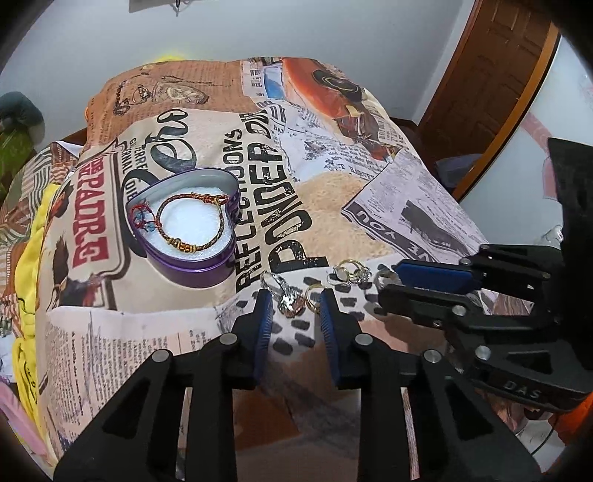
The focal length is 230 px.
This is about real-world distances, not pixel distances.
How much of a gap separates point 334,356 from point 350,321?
2.1cm

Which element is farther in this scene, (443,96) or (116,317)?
(443,96)

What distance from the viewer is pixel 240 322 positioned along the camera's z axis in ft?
0.302

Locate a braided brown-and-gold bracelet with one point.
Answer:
(193, 222)

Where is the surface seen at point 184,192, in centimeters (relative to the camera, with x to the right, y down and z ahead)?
(-9.9, -4.0, 17.9)

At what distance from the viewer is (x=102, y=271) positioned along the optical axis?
5.15 inches

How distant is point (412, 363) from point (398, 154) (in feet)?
1.282

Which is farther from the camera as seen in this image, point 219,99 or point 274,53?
point 274,53

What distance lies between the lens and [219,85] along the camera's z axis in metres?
0.466

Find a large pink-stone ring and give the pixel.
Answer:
[285,296]

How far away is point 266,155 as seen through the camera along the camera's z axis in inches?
10.08

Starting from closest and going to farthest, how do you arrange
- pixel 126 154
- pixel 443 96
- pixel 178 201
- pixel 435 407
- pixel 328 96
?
pixel 435 407 → pixel 178 201 → pixel 126 154 → pixel 328 96 → pixel 443 96

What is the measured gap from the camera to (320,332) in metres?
0.127

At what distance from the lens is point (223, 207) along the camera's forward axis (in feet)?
0.584

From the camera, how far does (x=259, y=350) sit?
0.079 m

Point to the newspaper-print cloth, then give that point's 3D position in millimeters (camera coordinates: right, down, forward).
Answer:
(333, 207), at (33, -28, 202)

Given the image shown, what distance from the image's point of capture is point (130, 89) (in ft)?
1.003

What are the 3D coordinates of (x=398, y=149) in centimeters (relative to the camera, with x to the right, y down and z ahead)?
(19.3, -16.9, 37.9)

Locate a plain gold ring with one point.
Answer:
(312,294)

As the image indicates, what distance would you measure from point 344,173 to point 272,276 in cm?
15.1

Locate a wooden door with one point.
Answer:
(493, 74)

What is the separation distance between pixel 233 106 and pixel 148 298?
379 mm

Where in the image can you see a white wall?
[333,33]
